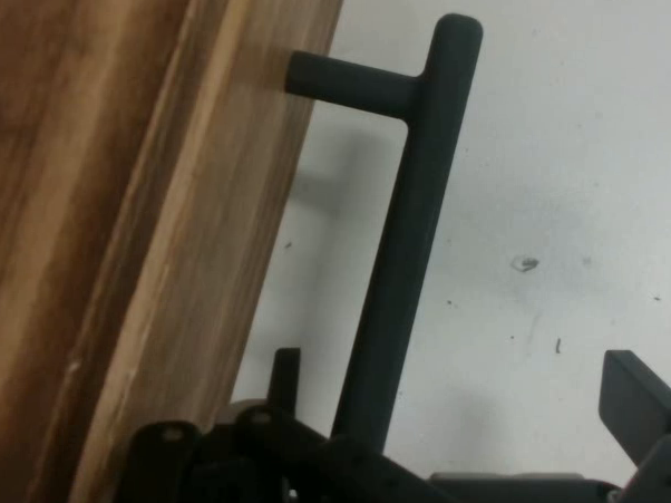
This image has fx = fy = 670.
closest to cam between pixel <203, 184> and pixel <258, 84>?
Pixel <203, 184> sits closer.
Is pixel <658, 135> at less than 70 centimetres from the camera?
Yes.
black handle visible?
Yes.
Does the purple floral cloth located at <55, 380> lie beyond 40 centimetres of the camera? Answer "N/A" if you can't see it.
N/A
